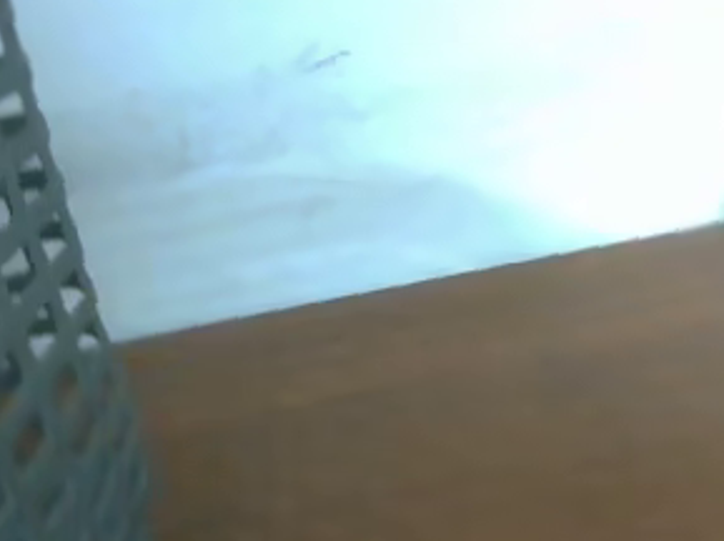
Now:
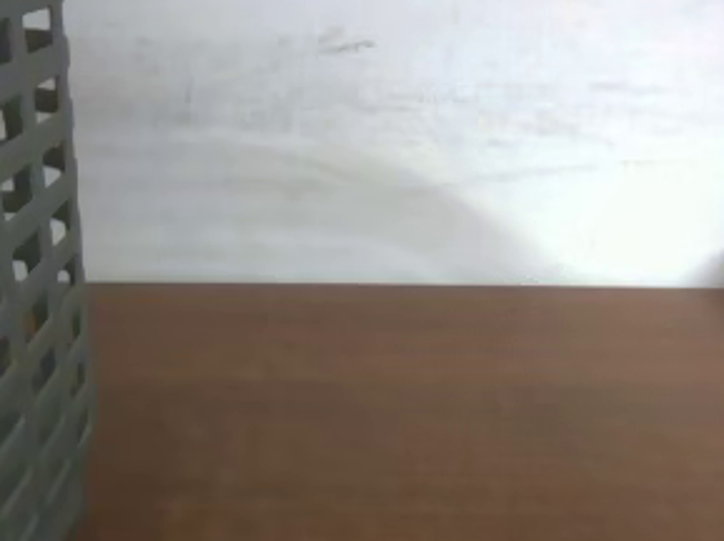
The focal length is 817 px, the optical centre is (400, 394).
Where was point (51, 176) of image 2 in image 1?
[53, 249]
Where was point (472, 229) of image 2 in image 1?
[486, 211]
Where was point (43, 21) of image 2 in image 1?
[14, 104]
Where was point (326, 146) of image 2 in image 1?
[327, 161]
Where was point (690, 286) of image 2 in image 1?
[723, 220]
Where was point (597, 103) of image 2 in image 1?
[585, 59]
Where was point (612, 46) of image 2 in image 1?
out of view
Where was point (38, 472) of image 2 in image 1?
[98, 531]
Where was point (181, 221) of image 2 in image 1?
[204, 263]
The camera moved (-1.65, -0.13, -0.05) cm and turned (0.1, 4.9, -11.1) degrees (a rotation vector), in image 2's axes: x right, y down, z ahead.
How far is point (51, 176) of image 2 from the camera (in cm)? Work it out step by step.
Match in image 1: (53, 249)
Lens distortion: small
Without the rotation = (53, 249) rotated by (-0.1, -4.9, 11.1) degrees = (4, 171)
Parallax in x = 4 - 51 = -47 px
Pixels from centre = 4 - 400 = -396 px
Depth = (focal length · move right - pixels from centre · move ahead) / parallax = (817 · (-1.65) - (-396) · (-0.05)) / (-47) = (-1348.05 - 19.8) / (-47) = -1367.85 / (-47) = 29.1 cm
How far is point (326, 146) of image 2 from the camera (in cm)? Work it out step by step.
Match in image 1: (327, 161)
Lens distortion: small
Without the rotation = (327, 161) rotated by (-0.1, -4.9, 11.1) degrees = (303, 144)
Parallax in x = 303 - 326 = -23 px
Pixels from centre = 303 - 400 = -97 px
Depth = (focal length · move right - pixels from centre · move ahead) / parallax = (817 · (-1.65) - (-97) · (-0.05)) / (-23) = (-1348.05 - 4.85) / (-23) = -1352.9 / (-23) = 58.8 cm
